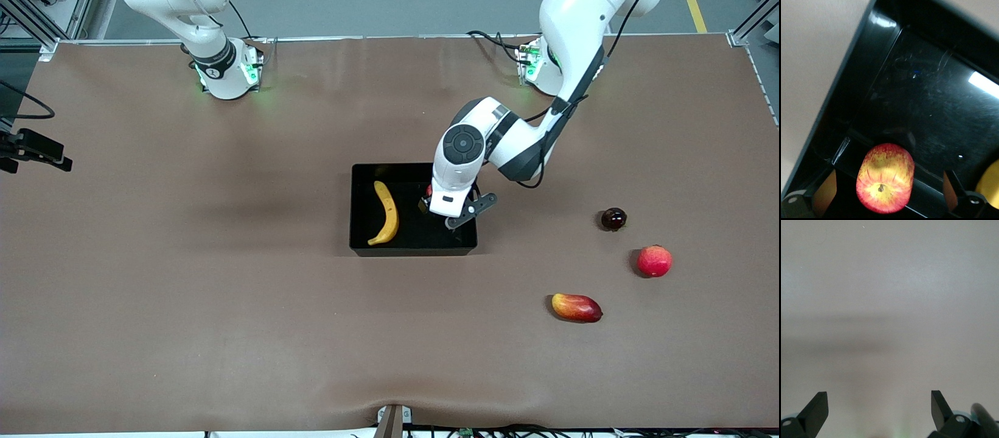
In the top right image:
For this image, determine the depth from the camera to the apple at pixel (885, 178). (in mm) Roughly 194 mm
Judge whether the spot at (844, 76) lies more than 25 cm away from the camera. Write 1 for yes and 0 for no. 0
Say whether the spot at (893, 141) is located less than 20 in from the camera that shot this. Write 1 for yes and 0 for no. 1
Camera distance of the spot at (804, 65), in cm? Roughly 25.0 cm
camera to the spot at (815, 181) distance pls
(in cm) Roughly 13.3 cm
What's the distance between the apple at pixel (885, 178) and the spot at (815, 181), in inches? Roughly 3.2 in
